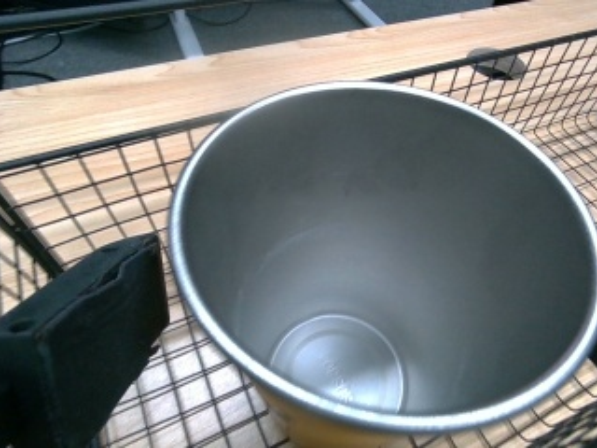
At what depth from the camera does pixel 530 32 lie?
361 mm

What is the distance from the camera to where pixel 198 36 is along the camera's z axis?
60.47 inches

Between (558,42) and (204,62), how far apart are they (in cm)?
23.8

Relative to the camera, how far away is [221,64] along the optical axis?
31.4 cm

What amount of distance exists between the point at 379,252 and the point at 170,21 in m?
1.75

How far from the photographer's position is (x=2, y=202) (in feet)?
0.48

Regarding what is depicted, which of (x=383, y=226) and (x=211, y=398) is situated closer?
(x=383, y=226)

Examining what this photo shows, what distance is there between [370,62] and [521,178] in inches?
9.99

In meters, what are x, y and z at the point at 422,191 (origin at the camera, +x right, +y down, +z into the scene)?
(0.037, -0.010, 0.120)

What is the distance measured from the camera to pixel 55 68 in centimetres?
140.1

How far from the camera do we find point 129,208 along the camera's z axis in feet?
0.74

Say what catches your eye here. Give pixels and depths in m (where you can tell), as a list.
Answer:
- steel cup [375,280]
- basket floor [583,157]: 0.258 m

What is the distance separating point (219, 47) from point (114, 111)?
4.441 ft

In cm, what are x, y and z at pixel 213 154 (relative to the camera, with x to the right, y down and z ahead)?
(-1.9, -1.6, 9.2)

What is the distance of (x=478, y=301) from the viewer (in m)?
0.11

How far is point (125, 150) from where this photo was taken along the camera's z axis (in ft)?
0.84

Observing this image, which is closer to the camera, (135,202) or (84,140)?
(135,202)
